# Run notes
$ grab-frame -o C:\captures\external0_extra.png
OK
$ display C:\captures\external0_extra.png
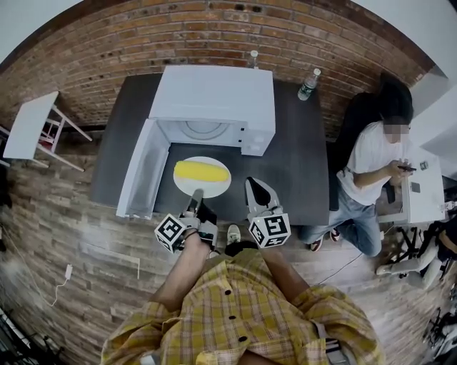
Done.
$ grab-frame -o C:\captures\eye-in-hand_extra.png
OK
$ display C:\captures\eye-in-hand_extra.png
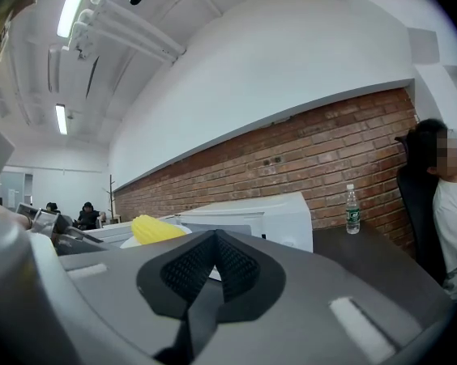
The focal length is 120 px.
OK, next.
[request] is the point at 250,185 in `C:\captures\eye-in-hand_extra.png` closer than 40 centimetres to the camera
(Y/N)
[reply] N.
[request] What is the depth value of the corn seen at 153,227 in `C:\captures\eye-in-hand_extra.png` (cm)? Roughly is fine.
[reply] 19 centimetres.
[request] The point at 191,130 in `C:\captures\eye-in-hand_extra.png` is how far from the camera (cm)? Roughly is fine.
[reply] 89 centimetres.
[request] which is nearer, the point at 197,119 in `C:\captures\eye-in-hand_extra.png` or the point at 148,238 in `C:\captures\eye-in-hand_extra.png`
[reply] The point at 148,238 in `C:\captures\eye-in-hand_extra.png`.
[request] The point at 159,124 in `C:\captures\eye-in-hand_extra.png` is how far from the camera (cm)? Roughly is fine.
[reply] 115 centimetres.
